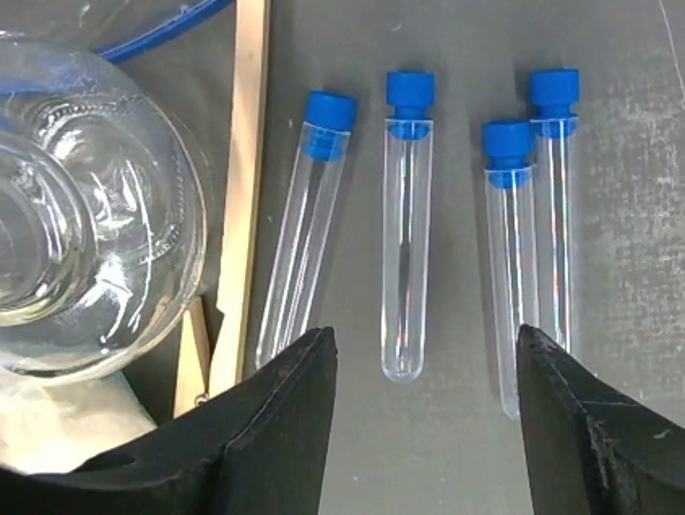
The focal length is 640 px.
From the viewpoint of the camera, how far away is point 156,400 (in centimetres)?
20.4

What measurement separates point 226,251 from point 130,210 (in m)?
0.04

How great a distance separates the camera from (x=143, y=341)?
156 mm

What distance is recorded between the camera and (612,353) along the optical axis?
0.604 ft

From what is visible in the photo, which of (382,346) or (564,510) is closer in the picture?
(564,510)

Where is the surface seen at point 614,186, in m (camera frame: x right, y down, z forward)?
(0.077, -0.020, 0.172)

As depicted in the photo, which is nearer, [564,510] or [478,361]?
[564,510]

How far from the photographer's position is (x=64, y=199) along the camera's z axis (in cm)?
13.9

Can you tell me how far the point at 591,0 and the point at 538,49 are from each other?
0.02 m

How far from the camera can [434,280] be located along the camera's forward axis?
186mm

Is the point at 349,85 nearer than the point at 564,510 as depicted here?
No

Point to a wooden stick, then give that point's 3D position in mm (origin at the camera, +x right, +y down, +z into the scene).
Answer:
(241, 197), at (-27, -16, 175)

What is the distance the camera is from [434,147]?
0.579 ft

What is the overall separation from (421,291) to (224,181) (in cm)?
6.5

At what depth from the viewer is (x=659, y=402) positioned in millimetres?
186

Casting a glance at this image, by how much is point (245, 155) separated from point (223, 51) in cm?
3.0

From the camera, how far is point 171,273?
15.9 cm

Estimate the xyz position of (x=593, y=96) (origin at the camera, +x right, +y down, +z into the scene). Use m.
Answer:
(0.069, -0.044, 0.167)

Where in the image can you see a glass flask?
(38, 229)
